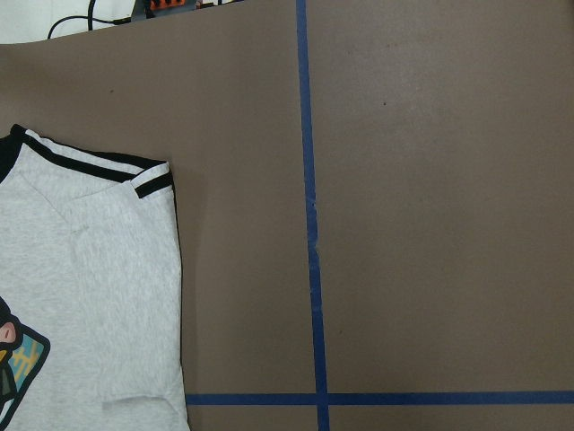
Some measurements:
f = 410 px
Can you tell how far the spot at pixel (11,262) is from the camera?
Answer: I'd say 45.1 cm.
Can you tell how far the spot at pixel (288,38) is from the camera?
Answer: I'd say 42.4 cm.
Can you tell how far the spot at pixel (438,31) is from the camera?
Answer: I'd say 39.4 cm.
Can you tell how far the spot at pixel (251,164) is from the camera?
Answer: I'd say 41.2 cm.
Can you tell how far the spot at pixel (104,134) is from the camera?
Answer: I'd say 45.2 cm.
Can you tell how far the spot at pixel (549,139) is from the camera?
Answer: I'd say 36.0 cm.
